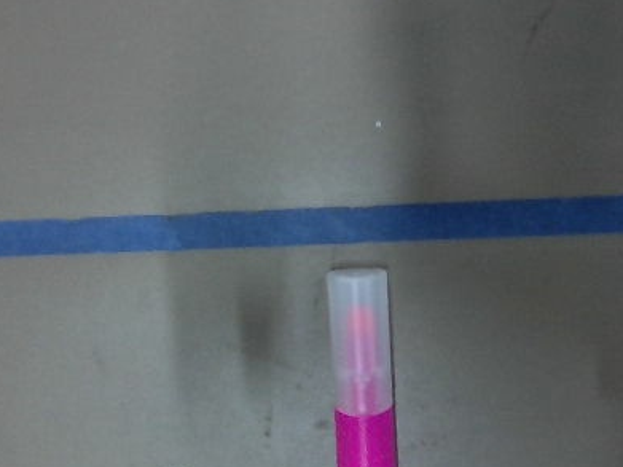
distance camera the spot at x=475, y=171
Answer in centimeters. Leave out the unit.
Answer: 19.0
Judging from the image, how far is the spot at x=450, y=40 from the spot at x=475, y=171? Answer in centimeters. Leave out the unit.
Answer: 3.4
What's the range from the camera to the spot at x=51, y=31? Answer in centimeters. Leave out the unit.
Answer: 20.1
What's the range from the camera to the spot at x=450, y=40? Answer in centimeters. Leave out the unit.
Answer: 18.8
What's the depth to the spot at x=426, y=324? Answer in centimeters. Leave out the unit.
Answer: 19.6
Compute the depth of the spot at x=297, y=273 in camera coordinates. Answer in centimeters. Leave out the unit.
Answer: 19.9
